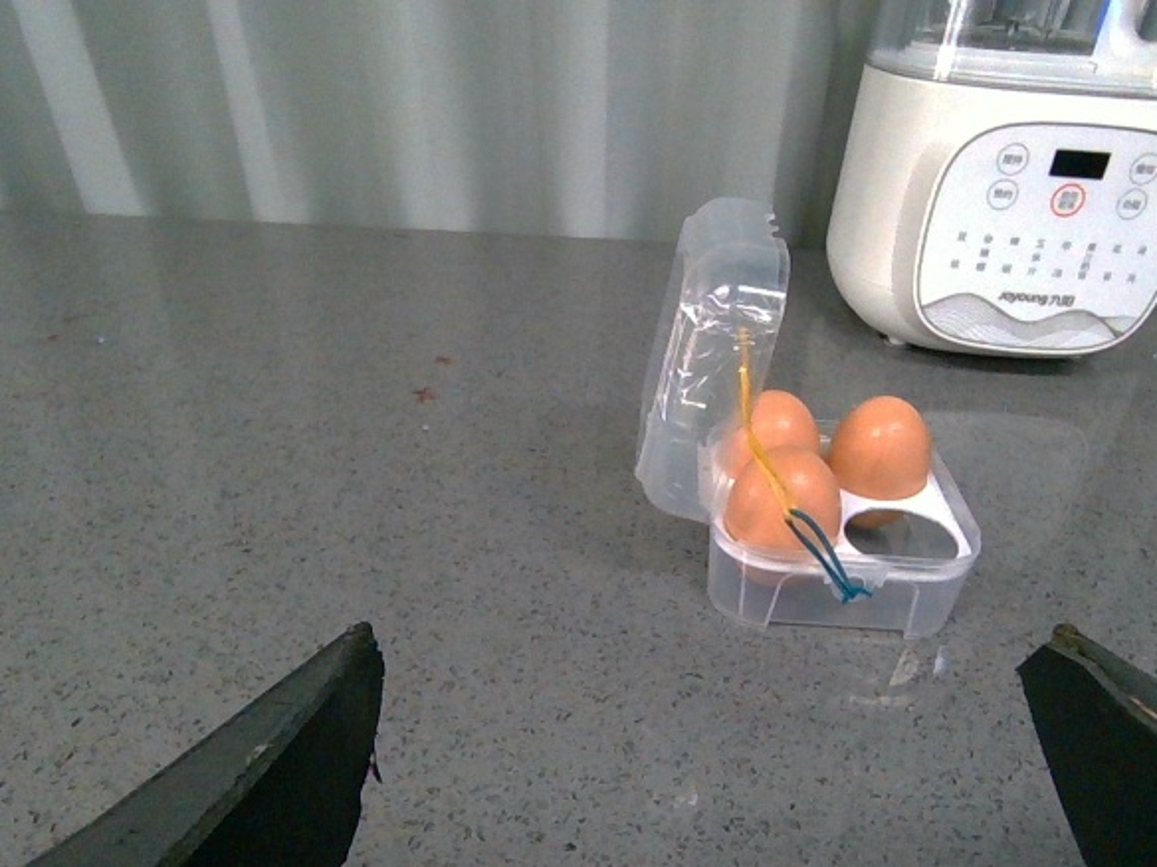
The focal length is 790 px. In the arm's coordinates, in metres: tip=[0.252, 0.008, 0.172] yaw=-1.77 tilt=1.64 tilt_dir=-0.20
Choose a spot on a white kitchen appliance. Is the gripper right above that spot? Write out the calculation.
White kitchen appliance: pixel (1033, 137)
Where the gripper would land: below the picture
Gap right in the picture ≈ 0.208 m
Gap up in the picture ≈ 0.384 m
Picture right, in the arm's axes = (cos(yaw), sin(yaw)) = (cos(-1.77), sin(-1.77)) = (-0.198, -0.980)
Picture up, in the arm's axes = (-sin(yaw), cos(yaw)) = (0.980, -0.198)
Move = gap right × picture right + gap up × picture up = 0.208 × (-0.198, -0.980) + 0.384 × (0.980, -0.198) = (0.335, -0.280) m
Target = tip + move = (0.252, 0.008) + (0.335, -0.280) = (0.587, -0.272) m
Length of the move = √(0.335² + (-0.280)²) = 0.437 m
Lined up (within 0.02 m)? 0.437 ≥ 0.02, so no
